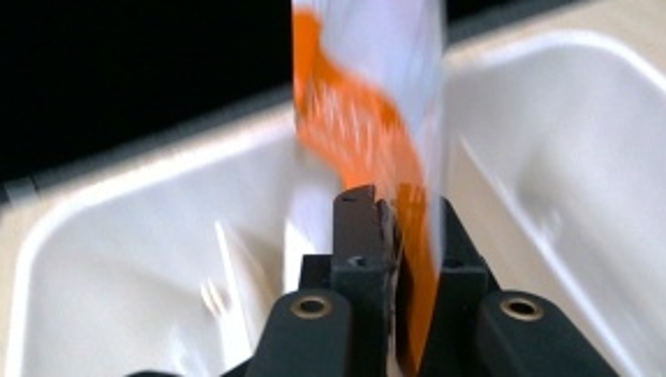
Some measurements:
Operator: The spot at pixel x=512, y=15 is it farther from camera than the spot at pixel x=544, y=130? Answer yes or no.
Robot: Yes
Operator: The spot at pixel x=620, y=8 is it farther from camera than the spot at pixel x=551, y=72? Answer yes or no.
Robot: Yes
Operator: The spot at pixel x=206, y=181 is it farther from camera than the spot at pixel x=100, y=137? Answer yes or no.
Robot: No
Operator: Measure how far the spot at pixel x=197, y=361 and the spot at pixel x=206, y=181 are from each other.
Robot: 94 mm
Operator: Work out how far the spot at pixel x=197, y=361 is from the camera's viewpoint.
Robot: 236 mm
